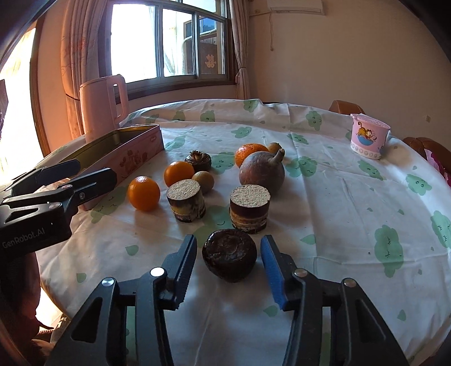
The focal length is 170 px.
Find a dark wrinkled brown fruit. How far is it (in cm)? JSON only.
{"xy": [229, 250], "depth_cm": 10.4}
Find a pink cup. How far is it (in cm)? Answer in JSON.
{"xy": [368, 136], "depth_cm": 25.8}
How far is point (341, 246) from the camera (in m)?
0.12
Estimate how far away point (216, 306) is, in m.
0.09
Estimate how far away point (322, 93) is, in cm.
180.5
